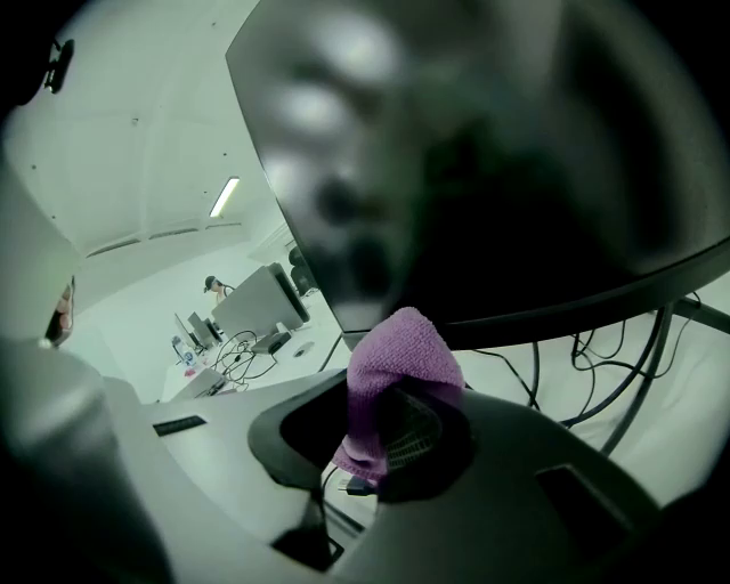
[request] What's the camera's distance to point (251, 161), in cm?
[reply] 260
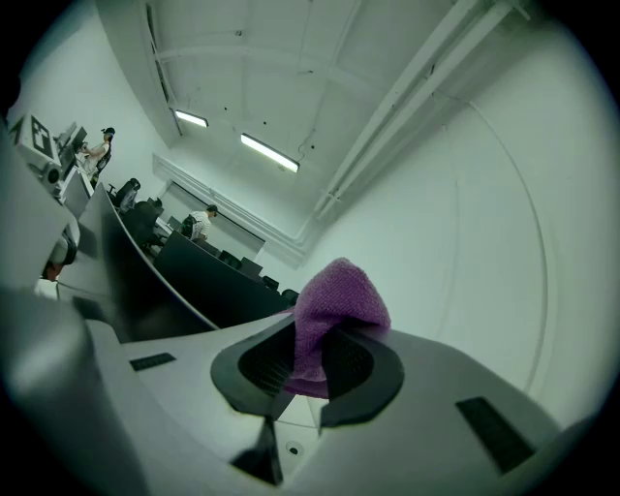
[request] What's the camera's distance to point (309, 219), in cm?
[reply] 329
